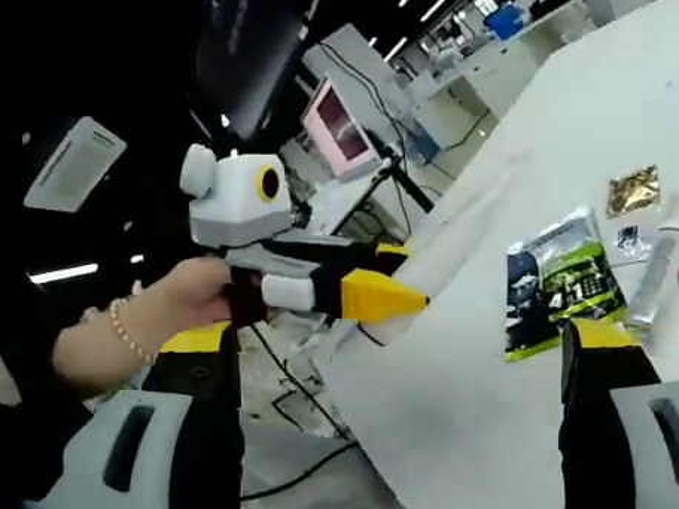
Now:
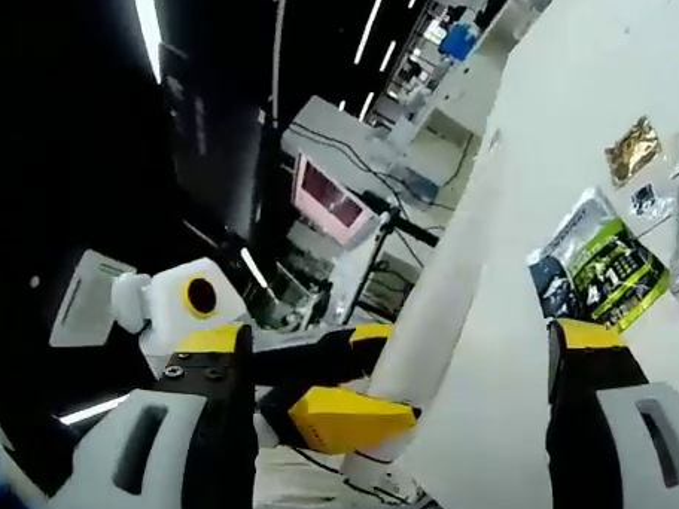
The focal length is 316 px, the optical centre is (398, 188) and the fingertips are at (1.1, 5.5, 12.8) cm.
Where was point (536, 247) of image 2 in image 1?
[520, 240]
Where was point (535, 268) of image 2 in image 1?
[512, 258]
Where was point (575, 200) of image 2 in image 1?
[568, 212]
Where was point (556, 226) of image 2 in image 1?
[543, 229]
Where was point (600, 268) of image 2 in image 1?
[570, 280]
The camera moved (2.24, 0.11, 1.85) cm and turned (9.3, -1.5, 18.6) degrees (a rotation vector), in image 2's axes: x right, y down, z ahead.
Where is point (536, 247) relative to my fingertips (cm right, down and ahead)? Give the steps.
Same point in image 1: (520, 240)
Lens distortion: too large to triangulate
Depth by eye ≈ 33.7 cm
Right of the camera ≈ 16.0 cm
Down from the camera ≈ 6.8 cm
Offset = (right, down, depth) - fingertips = (16.0, 6.8, 33.7) - (1.1, 5.5, 12.8) = (14.9, 1.3, 20.9) cm
Between the fingers? no
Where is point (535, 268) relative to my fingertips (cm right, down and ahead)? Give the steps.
Same point in image 1: (512, 258)
Lens distortion: too large to triangulate
Depth by eye ≈ 31.5 cm
Right of the camera ≈ 14.9 cm
Down from the camera ≈ 8.7 cm
Offset = (right, down, depth) - fingertips = (14.9, 8.7, 31.5) - (1.1, 5.5, 12.8) = (13.8, 3.2, 18.7) cm
Between the fingers? no
